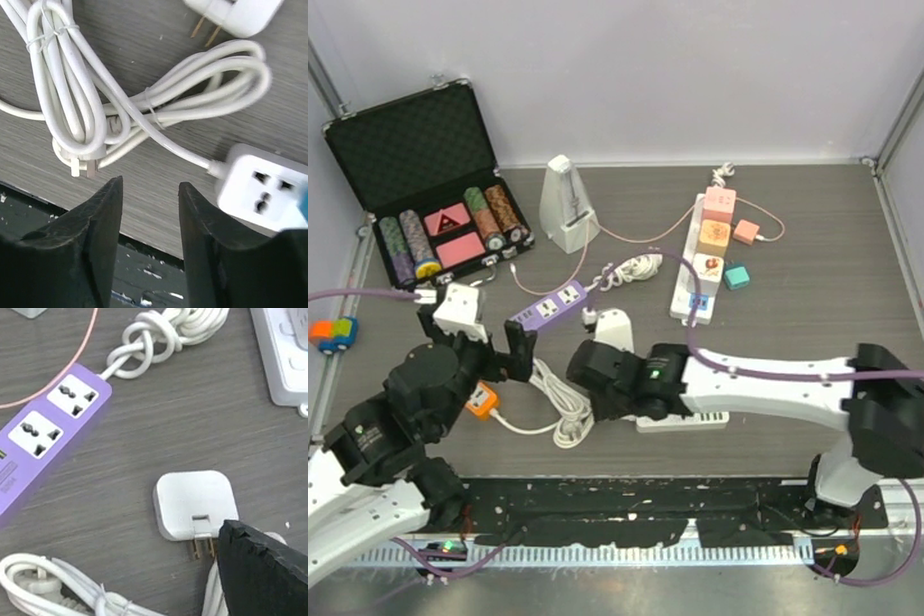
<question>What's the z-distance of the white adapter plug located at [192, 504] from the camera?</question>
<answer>Somewhere near 40.7 cm.</answer>
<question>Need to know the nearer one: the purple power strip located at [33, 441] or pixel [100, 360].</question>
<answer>The purple power strip located at [33, 441] is in front.</answer>
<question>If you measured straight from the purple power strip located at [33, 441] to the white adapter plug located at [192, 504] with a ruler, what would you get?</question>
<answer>About 13.9 cm.</answer>
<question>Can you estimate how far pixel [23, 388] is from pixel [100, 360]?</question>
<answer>It comes to 8.1 cm.</answer>
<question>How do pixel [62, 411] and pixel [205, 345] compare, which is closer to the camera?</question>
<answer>The closer one is pixel [62, 411].</answer>
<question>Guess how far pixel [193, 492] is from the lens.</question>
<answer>It's about 41.2 cm away.</answer>
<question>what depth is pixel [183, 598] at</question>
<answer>38.7 cm.</answer>
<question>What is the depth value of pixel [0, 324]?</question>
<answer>46.5 cm, roughly.</answer>
